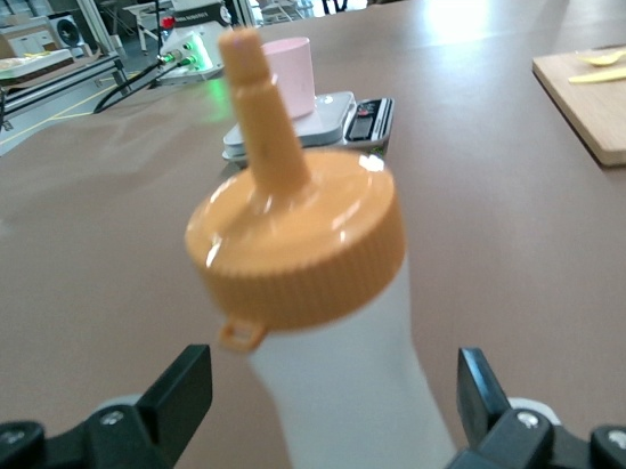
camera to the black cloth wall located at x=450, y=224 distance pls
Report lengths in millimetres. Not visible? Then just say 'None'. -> None
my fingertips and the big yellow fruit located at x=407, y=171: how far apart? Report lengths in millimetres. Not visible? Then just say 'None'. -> None
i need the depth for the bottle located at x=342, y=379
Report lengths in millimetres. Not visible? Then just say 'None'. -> 103
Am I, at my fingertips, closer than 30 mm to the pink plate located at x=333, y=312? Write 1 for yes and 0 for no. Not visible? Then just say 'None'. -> None
